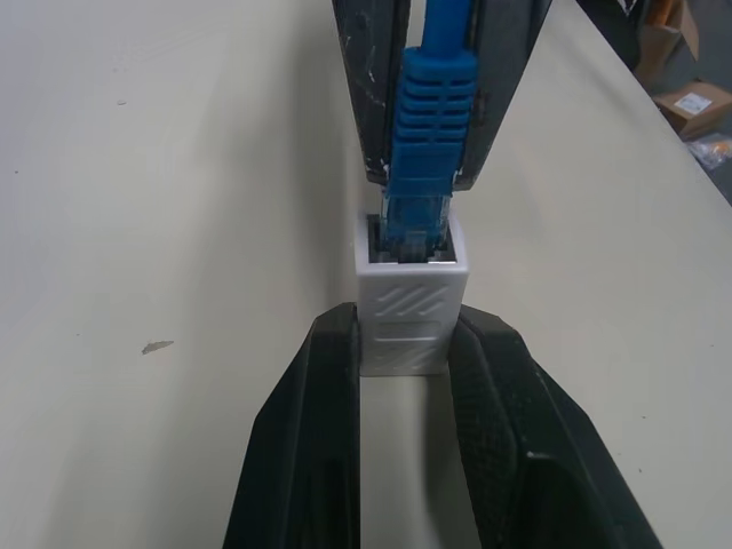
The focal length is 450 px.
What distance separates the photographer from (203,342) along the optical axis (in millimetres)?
110

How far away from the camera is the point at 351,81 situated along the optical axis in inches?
2.68

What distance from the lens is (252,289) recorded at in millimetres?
120

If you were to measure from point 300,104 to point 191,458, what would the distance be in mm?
135

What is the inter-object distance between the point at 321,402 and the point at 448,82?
0.049 metres

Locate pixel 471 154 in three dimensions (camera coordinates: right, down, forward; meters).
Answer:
(0.017, -0.019, 0.071)

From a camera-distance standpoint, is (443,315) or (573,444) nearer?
(573,444)

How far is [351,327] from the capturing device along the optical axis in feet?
0.271

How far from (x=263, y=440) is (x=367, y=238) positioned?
40mm

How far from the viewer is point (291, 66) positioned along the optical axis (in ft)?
0.643

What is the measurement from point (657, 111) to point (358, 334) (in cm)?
17.4

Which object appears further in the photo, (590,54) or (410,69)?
(590,54)

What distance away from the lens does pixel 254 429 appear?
0.212ft

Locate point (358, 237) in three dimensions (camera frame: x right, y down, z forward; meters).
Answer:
(-0.001, -0.007, 0.084)

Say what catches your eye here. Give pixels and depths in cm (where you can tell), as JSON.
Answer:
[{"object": "coupler", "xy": [408, 310], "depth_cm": 8.5}, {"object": "cable", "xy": [434, 103]}]

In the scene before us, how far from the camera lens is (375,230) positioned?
85 mm

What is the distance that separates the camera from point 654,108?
0.610 ft

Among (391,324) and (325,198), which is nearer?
(391,324)
